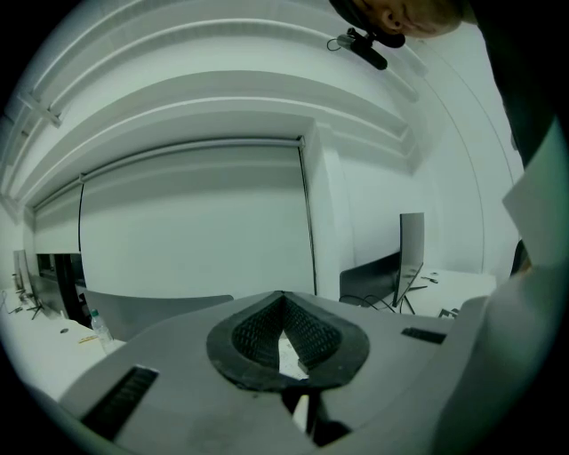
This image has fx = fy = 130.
How far away does pixel <212, 227> sit from the point where this was shot (mm)?
654mm
What's the camera's distance to pixel <362, 202> (mm)?
660mm
Depth reading at pixel <388, 137> (mm)?
821mm
Tell me how far into the scene pixel <319, 228> sits, measured from the camera. Answer in mm.
702mm
